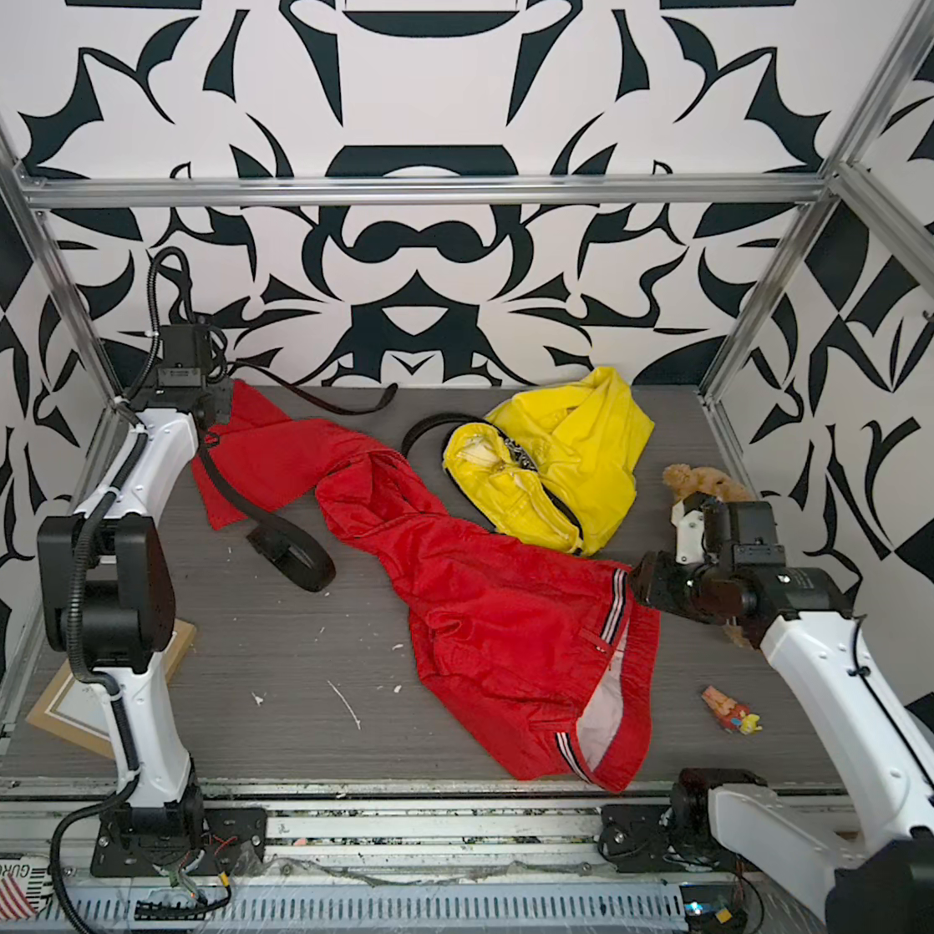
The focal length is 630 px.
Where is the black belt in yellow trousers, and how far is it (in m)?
(414, 432), 1.132 m
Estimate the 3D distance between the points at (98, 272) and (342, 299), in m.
0.41
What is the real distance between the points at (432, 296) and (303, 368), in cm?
28.7
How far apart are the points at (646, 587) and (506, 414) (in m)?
0.44
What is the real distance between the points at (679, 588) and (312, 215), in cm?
74.4
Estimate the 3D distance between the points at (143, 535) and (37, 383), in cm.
64.0
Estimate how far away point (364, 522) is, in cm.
97.3
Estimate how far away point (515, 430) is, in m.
1.07
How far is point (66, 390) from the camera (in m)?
1.10
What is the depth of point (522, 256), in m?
1.05
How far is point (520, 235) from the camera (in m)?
1.02
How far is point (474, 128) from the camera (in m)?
0.89
